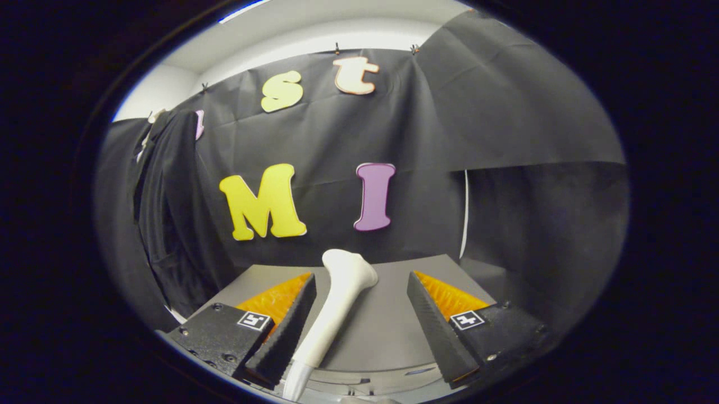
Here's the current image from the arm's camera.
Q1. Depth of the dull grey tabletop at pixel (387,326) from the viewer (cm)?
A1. 20.4

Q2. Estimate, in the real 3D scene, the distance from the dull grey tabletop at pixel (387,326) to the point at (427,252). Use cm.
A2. 59.5

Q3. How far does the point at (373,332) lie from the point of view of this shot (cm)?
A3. 19.3

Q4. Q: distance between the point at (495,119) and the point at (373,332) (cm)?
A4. 62.4

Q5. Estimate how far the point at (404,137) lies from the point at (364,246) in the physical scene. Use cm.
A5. 54.3

